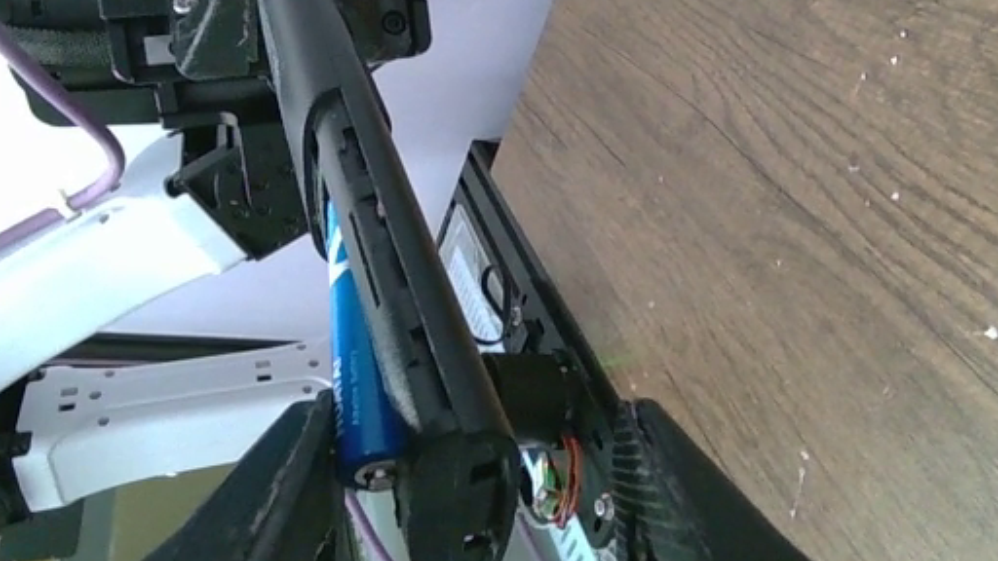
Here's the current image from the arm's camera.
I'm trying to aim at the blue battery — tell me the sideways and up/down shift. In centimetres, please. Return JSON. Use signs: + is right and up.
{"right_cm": -1.6, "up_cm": 1.0}

